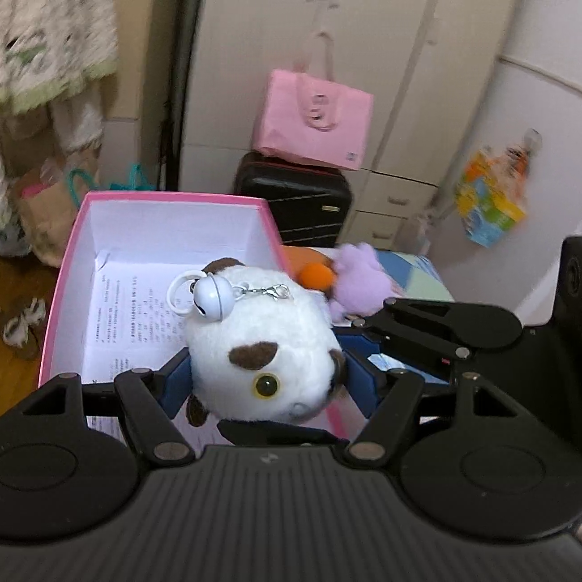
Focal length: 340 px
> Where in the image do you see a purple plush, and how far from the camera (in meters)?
(x=362, y=280), 0.406 metres
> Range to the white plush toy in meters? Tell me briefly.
In camera coordinates, the white plush toy has a depth of 0.127 metres.
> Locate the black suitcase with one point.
(x=295, y=197)
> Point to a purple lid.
No purple lid in view, so I can't say.
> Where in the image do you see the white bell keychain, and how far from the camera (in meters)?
(x=207, y=301), 0.134 metres
